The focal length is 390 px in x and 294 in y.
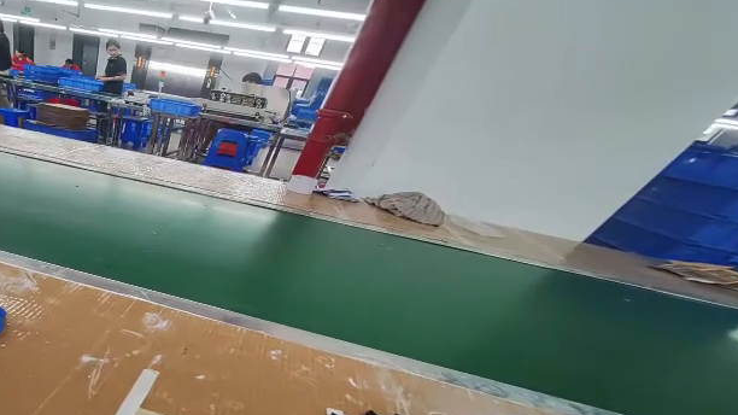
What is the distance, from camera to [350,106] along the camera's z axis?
211.6 centimetres

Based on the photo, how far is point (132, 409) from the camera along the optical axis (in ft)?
0.810

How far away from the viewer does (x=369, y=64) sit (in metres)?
2.110

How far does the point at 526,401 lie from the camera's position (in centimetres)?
52.5

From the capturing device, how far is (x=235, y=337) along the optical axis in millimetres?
405

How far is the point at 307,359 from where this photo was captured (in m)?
0.420

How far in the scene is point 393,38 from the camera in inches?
84.43

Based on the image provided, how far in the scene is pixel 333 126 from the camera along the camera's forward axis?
2.090 metres

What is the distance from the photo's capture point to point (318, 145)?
2075 mm

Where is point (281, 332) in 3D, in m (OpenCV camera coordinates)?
(-0.088, 0.195, 0.460)
